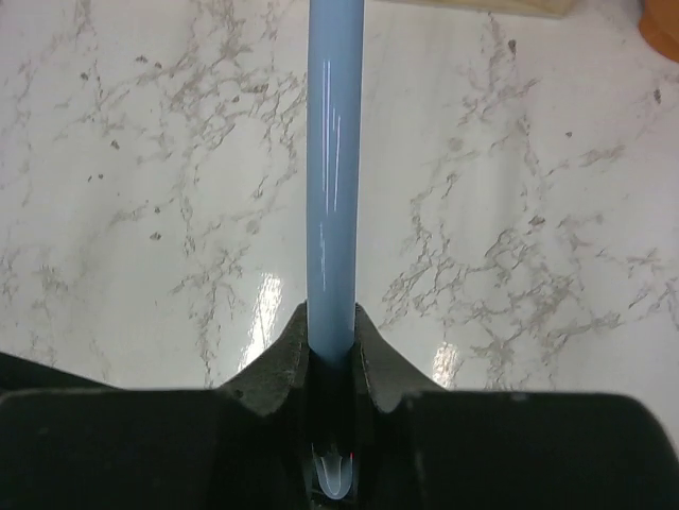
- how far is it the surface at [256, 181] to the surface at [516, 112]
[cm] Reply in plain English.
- The real-world distance between the surface at [256, 181] and the surface at [516, 112] is approximately 24.1 centimeters.
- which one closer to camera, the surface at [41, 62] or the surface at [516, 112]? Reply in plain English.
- Looking at the surface at [41, 62] and the surface at [516, 112], the camera sits closer to the surface at [516, 112].
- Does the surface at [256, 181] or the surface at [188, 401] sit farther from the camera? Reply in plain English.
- Between the surface at [256, 181] and the surface at [188, 401], the object deeper in the scene is the surface at [256, 181].
